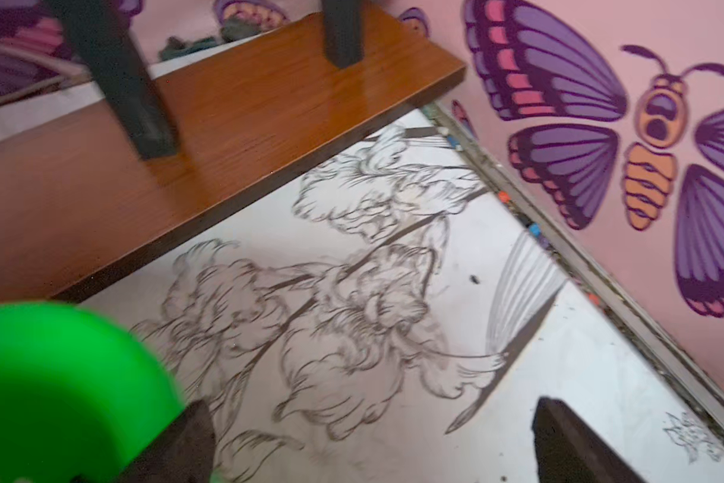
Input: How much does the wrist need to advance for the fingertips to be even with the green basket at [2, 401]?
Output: 2.0 cm
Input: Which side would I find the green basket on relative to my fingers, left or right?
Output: left
